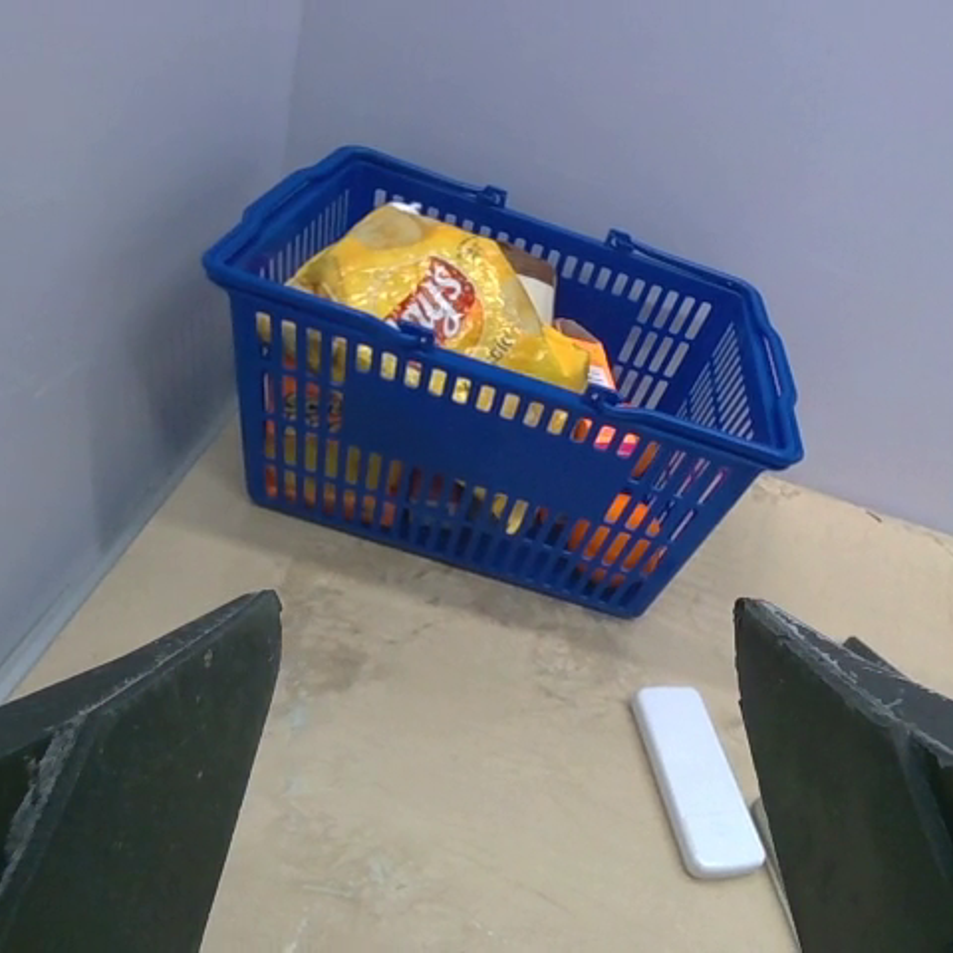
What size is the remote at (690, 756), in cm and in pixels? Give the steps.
Actual span ≈ 13.1 cm
Opposite edges: (667, 687), (730, 875)
Apparent span = √((730 - 667)² + (875 - 687)²) = 198 px
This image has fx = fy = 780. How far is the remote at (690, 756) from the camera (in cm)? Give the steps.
Distance from the camera = focal length · actual span / apparent span = 780 · 13.1 / 198 = 51.6 cm
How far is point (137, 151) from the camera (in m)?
0.474
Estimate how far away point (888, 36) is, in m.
0.610
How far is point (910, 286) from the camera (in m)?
0.728
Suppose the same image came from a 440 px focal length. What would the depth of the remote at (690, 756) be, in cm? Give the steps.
Distance from the camera = focal length · actual span / apparent span = 440 · 13.1 / 198 = 29.1 cm
